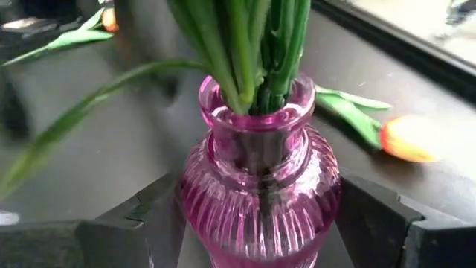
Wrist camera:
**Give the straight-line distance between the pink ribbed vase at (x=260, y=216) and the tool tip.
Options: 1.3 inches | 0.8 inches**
1.3 inches

